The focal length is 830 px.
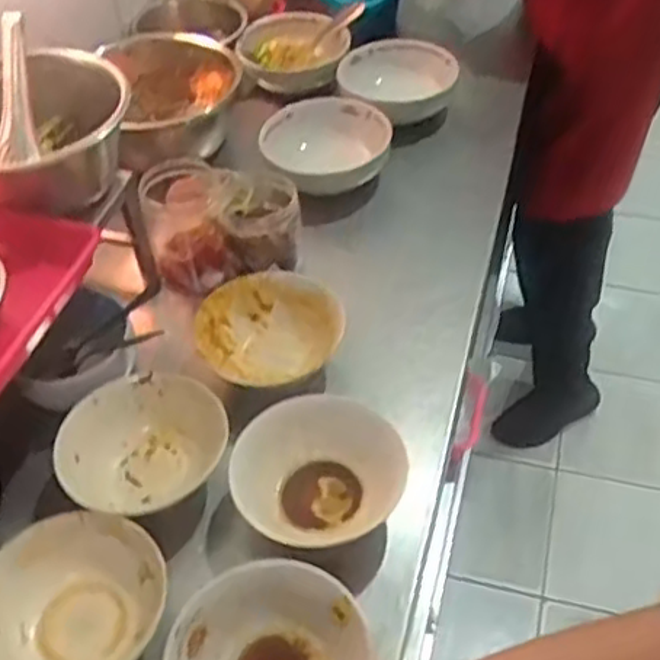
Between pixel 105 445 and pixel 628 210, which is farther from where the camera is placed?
pixel 628 210

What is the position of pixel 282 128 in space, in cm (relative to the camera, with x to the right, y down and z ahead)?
(-6.3, -27.0, 111.7)

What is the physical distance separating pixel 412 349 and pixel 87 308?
0.354 meters

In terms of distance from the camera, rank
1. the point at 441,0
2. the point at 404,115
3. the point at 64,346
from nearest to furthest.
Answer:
the point at 64,346
the point at 404,115
the point at 441,0

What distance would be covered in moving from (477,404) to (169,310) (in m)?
0.465

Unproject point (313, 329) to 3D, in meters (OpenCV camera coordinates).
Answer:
(-0.018, -0.001, 0.916)

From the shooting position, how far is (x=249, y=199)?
1049 millimetres

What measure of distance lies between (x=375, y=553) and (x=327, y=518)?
0.055m

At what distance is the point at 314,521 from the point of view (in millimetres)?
783

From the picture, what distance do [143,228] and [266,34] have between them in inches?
19.57

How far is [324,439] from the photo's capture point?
801 millimetres

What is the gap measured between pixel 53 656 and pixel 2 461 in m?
0.180

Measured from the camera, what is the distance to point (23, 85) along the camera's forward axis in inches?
35.24

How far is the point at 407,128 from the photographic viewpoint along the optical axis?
1.151 metres

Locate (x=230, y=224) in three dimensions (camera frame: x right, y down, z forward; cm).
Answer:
(-10.9, -11.6, 91.4)

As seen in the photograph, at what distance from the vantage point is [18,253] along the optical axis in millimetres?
814

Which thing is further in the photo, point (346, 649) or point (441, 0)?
point (441, 0)

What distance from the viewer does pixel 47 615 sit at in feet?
2.303

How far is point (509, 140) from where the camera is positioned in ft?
4.433

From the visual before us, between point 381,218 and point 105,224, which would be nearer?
point 105,224

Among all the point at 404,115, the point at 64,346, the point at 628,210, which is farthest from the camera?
the point at 628,210

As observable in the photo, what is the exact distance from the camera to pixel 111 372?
852 millimetres

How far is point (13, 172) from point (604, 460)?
1.437 m
